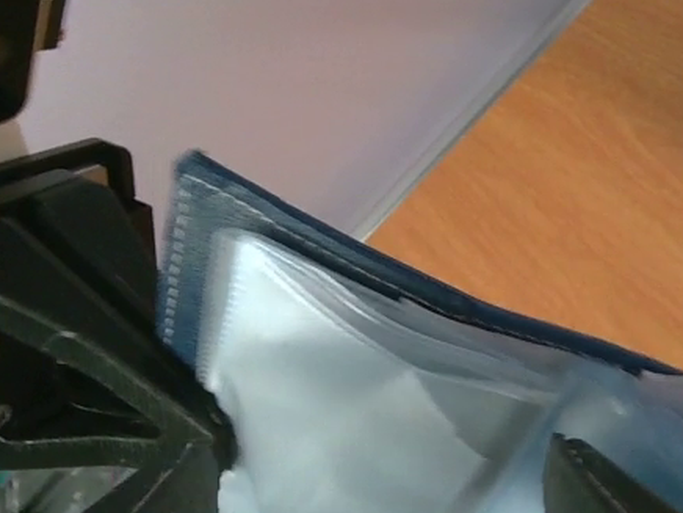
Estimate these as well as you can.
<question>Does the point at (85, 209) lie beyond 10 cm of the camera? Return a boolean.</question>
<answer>True</answer>
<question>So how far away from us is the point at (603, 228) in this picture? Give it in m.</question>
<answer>~0.46 m.</answer>
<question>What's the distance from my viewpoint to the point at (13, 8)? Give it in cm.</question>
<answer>~14 cm.</answer>
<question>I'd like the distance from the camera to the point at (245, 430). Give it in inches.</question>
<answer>~5 in.</answer>
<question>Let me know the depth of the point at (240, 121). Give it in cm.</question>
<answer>~58 cm.</answer>
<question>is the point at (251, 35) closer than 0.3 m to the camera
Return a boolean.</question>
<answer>False</answer>
